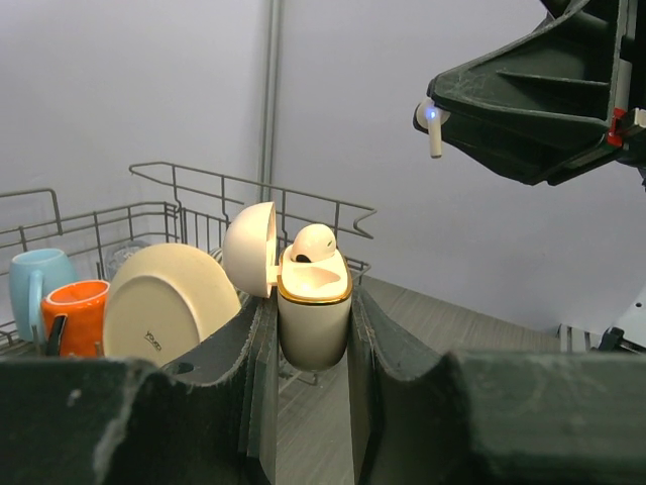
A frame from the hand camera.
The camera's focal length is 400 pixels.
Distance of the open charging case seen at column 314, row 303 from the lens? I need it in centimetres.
11 cm
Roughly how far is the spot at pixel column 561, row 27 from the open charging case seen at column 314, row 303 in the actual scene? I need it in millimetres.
191 mm
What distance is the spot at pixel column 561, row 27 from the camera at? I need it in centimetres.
19 cm
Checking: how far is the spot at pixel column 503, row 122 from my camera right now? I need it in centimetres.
19 cm
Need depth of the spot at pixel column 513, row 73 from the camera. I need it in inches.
7 in
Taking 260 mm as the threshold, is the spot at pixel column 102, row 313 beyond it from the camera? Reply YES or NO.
YES
